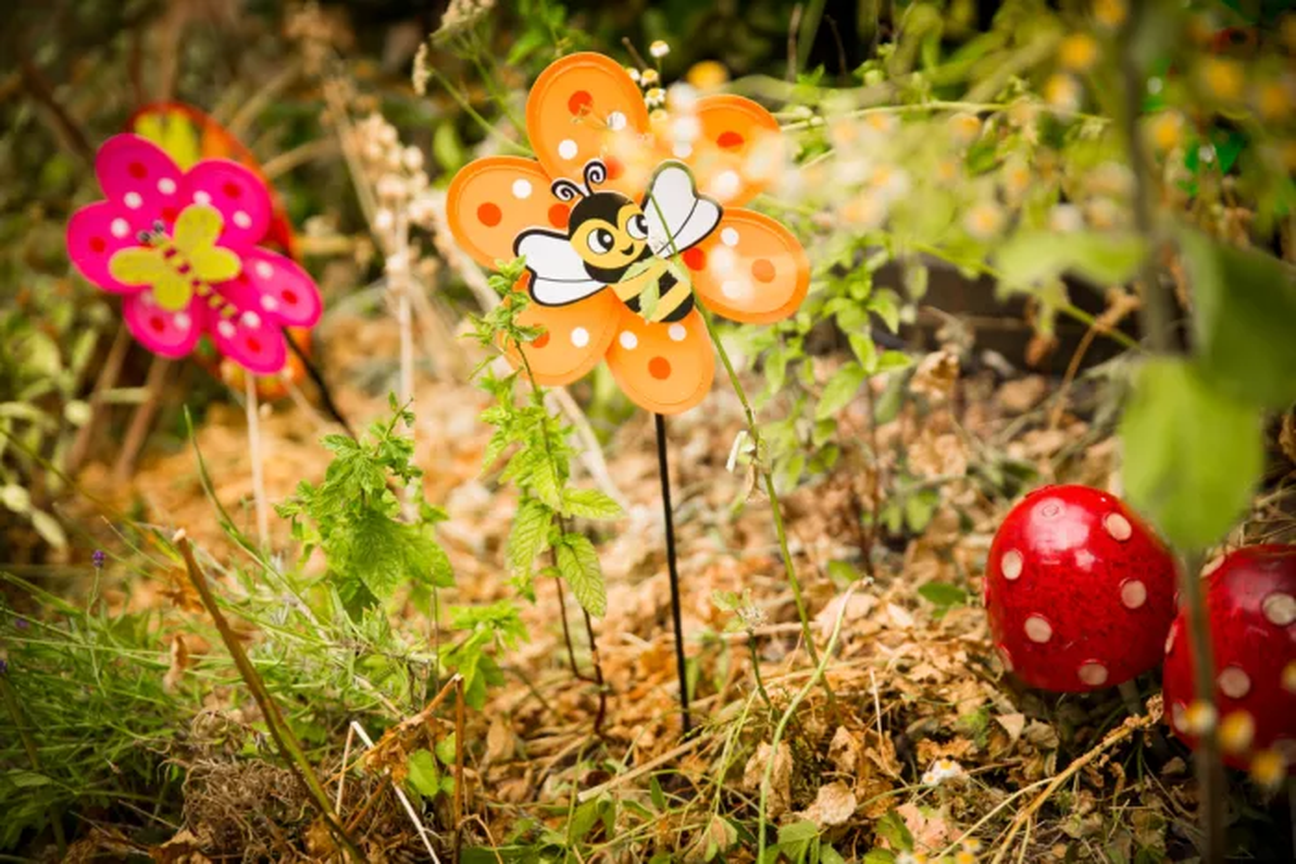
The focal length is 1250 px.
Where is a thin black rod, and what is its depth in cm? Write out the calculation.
Position in the image: (672, 574)
Edges: (658, 415), (687, 733)
Apparent span = √((687 - 658)² + (733 - 415)²) = 319 px
Real span ≈ 19.3 cm
Distance from the camera = focal length · real span / apparent span = 1250 · 19.3 / 319 = 75.6 cm
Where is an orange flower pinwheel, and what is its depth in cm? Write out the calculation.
Position in the image: (632, 228)
Edges: (528, 98), (713, 372)
Apparent span = √((713 - 528)² + (372 - 98)²) = 331 px
Real span ≈ 19.0 cm
Distance from the camera = focal length · real span / apparent span = 1250 · 19.0 / 331 = 71.8 cm
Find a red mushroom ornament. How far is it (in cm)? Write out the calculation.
Position in the image: (1243, 655)
Edges: (1233, 766), (1254, 546)
Apparent span = √((1254 - 1233)² + (766 - 546)²) = 221 px
Real span ≈ 11.1 cm
Distance from the camera = focal length · real span / apparent span = 1250 · 11.1 / 221 = 62.8 cm
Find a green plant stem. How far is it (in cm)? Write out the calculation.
Position in the image: (769, 489)
Edges: (698, 304), (832, 696)
Apparent span = √((832 - 698)² + (696 - 304)²) = 414 px
Real span ≈ 23.4 cm
Distance from the camera = focal length · real span / apparent span = 1250 · 23.4 / 414 = 70.7 cm
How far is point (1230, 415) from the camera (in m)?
0.466
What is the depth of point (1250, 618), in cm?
62.8
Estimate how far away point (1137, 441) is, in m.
0.475
